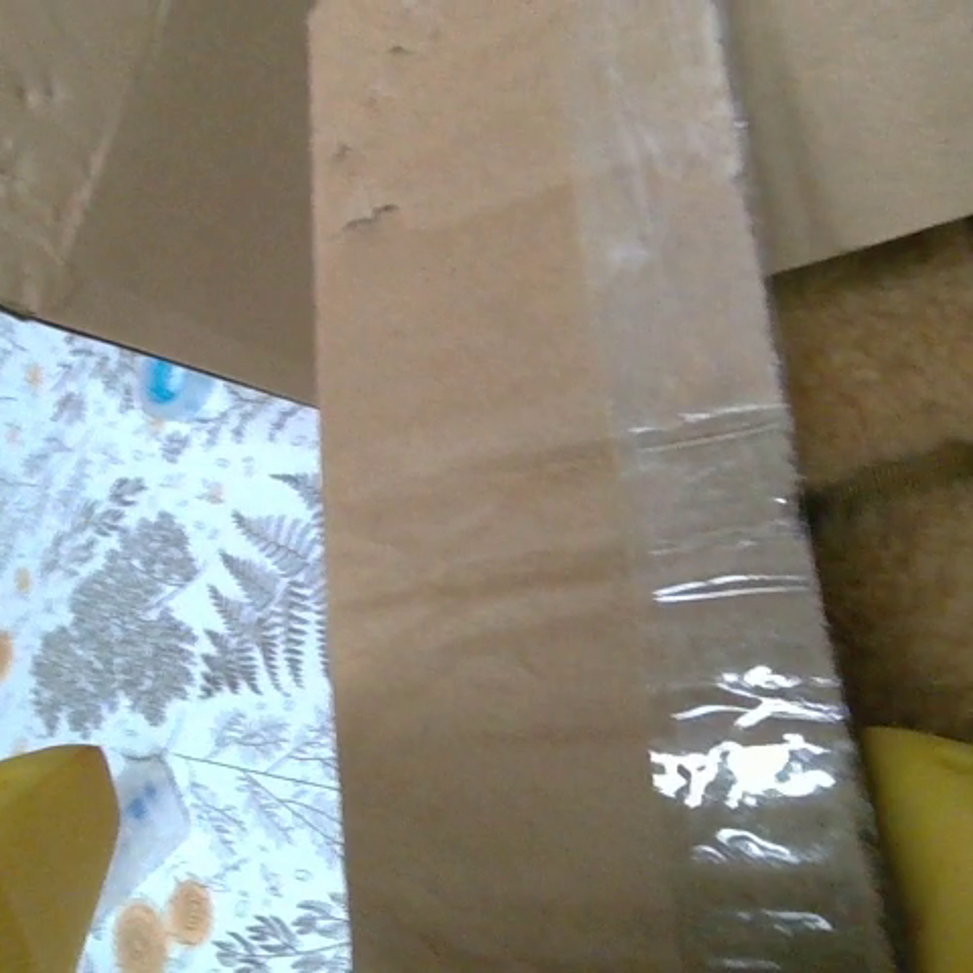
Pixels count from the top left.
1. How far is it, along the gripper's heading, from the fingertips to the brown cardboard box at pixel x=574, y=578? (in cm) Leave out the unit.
1.7
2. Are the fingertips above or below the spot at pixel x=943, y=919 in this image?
above
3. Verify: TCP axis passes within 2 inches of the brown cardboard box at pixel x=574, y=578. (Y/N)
Y
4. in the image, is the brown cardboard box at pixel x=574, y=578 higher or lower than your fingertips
higher
